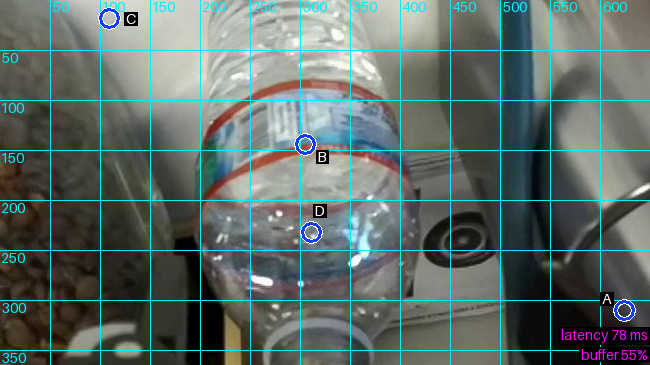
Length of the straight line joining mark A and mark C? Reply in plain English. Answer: About 23.9 cm apart.
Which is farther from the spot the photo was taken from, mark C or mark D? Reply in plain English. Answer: I think mark C.
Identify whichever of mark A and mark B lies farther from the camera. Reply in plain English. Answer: Mark B is more distant.
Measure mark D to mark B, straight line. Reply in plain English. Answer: I'd say 2.8 cm.
